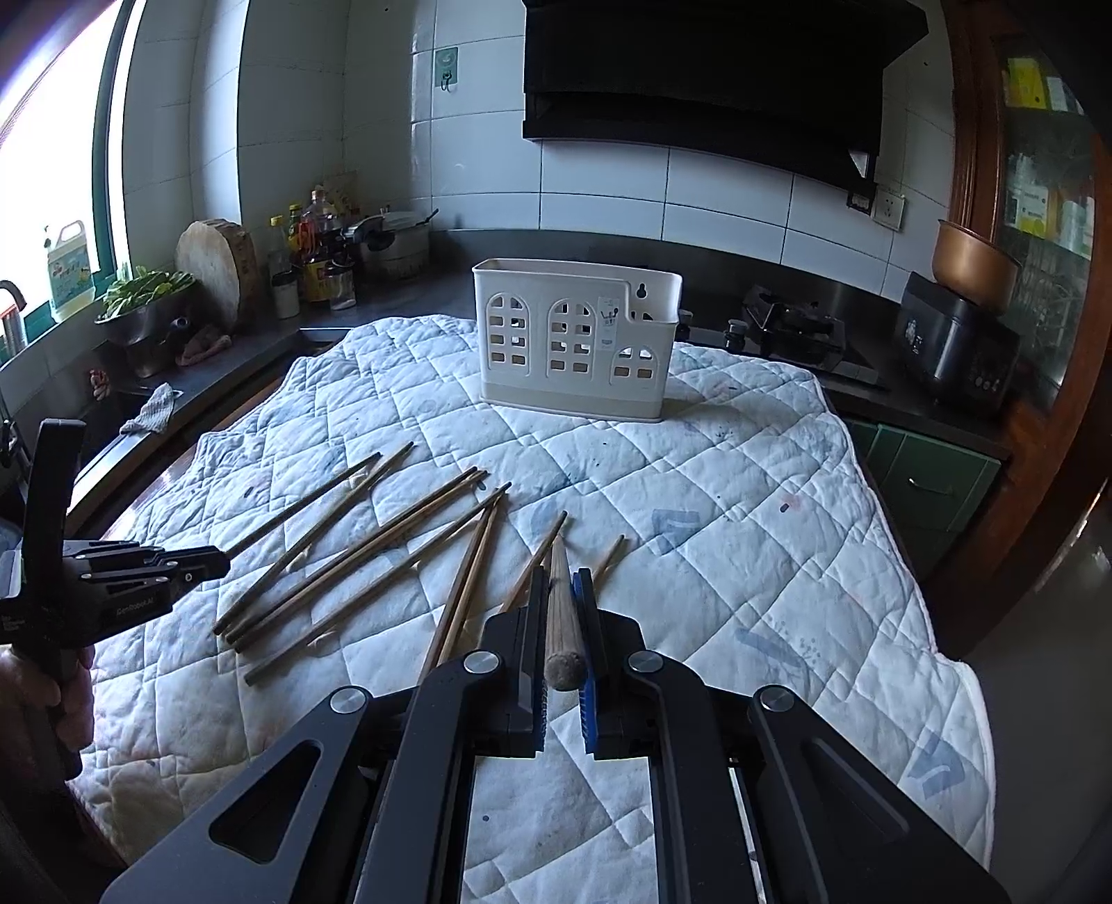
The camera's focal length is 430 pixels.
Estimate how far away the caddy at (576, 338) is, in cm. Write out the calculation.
True span ≈ 18.8 cm
Endpoints: (476, 328), (671, 348)
Span in pixels = √((671 − 476)² + (348 − 328)²) = 196 px
Depth = focal length × true span ÷ span in pixels = 430 × 18.8 ÷ 196 = 41.2 cm
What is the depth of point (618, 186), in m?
0.910
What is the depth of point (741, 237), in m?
0.910
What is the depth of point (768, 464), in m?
0.373
